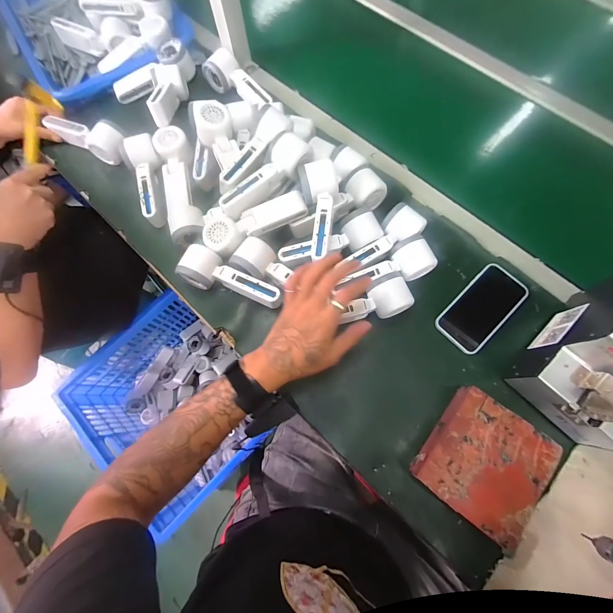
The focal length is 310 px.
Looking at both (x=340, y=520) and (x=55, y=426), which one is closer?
(x=340, y=520)

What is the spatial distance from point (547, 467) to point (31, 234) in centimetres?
77.6

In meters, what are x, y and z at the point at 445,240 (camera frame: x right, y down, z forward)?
(0.228, -0.107, 0.500)

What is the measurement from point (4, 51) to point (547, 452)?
125.0 cm

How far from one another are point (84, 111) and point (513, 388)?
0.931 m

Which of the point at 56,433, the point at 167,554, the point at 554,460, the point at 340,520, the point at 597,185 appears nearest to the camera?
the point at 554,460

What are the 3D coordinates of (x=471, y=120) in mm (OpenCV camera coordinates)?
(389, -440, 721)

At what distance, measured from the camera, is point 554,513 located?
39.5 cm

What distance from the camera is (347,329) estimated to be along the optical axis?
0.392m

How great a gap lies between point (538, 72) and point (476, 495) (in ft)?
3.763

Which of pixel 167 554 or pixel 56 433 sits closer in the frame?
pixel 167 554

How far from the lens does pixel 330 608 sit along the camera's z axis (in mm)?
260

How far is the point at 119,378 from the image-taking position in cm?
92.7

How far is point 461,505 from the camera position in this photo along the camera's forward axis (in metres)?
0.372

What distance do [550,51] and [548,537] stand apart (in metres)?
1.137

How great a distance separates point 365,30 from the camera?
0.686 m

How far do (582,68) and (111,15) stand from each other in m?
1.170

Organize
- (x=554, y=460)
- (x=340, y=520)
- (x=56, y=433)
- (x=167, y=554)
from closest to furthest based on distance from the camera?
(x=554, y=460), (x=340, y=520), (x=167, y=554), (x=56, y=433)

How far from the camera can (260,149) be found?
1.537ft

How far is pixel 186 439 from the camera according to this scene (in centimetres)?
34.3

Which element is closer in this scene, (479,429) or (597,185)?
(479,429)

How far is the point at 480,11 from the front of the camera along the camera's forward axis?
2.762 feet

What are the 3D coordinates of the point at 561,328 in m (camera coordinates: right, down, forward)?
(0.346, 0.030, 0.414)
